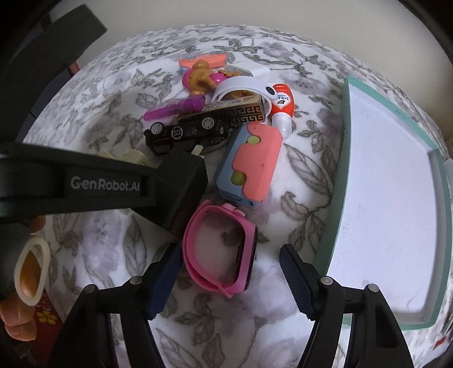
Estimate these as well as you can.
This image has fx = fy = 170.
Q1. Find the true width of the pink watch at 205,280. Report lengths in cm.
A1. Roughly 4.9cm.

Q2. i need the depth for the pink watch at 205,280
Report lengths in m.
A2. Roughly 0.108m.

